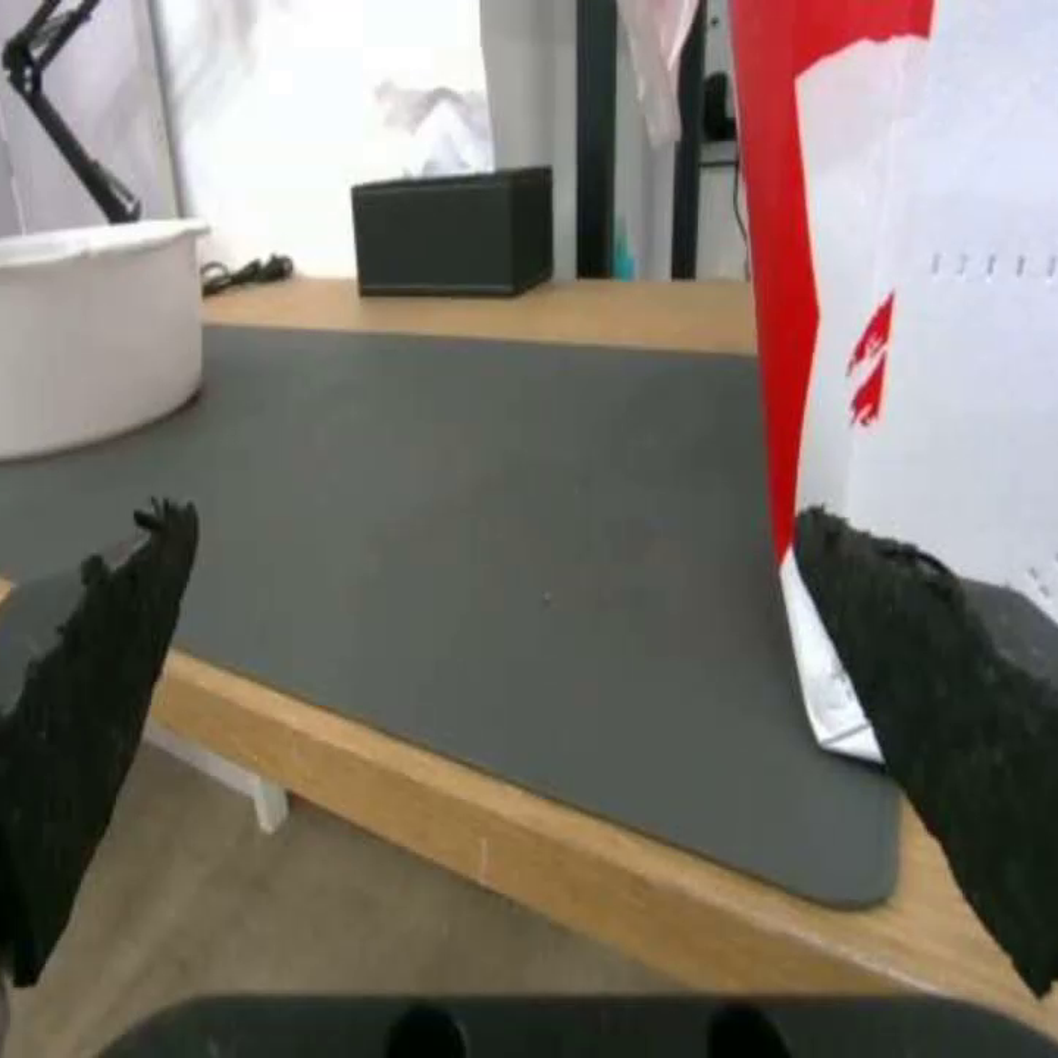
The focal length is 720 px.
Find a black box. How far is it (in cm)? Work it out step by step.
Pixel: (435, 232)
Endpoints: (355, 245), (551, 228)
Size in the image = √((551 - 355)² + (245 - 228)²) = 197 px
Real size ≈ 22.7 cm
Depth = focal length · real size / size in the image = 720 · 22.7 / 197 = 83.0 cm
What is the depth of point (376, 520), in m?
0.36
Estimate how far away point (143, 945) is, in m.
1.17
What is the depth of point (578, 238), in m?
0.97
